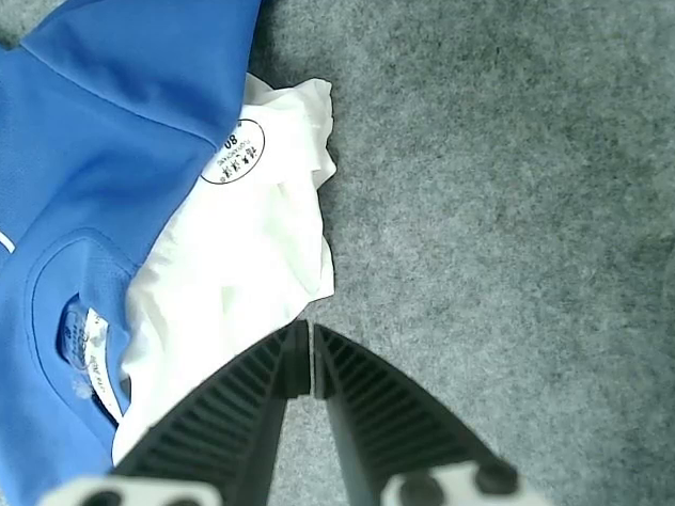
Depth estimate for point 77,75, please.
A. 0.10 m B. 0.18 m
B. 0.18 m
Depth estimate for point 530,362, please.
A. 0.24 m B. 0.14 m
A. 0.24 m
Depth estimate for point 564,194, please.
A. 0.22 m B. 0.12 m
A. 0.22 m
